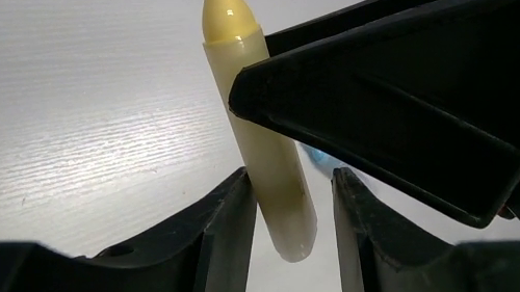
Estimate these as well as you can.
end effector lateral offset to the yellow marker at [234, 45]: left 1.5 cm
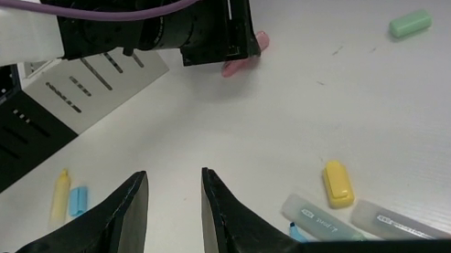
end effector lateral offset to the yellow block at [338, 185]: right 15.7 cm
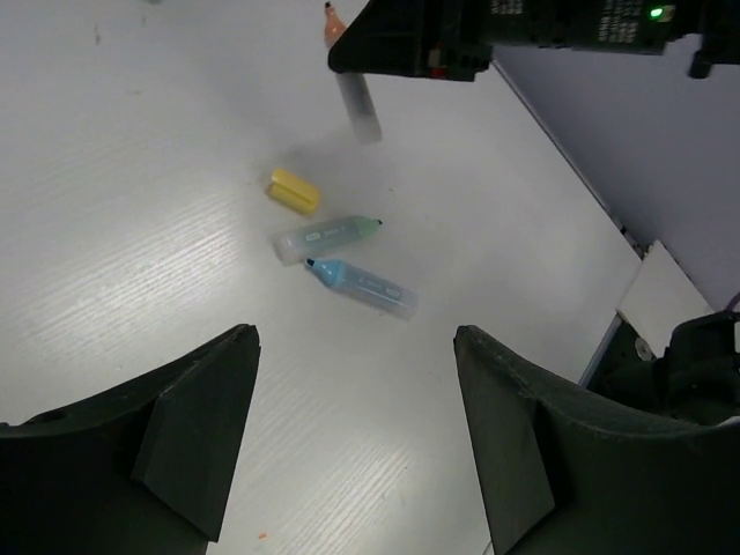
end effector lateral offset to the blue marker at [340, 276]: left 2.0 cm
